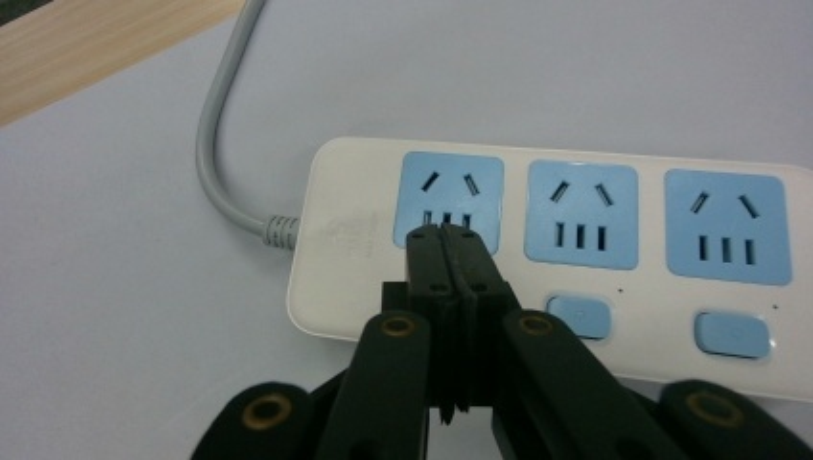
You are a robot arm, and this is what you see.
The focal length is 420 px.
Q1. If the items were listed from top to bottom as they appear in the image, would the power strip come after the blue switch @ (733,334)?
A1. No

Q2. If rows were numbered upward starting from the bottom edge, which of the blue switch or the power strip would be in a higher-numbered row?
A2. The power strip

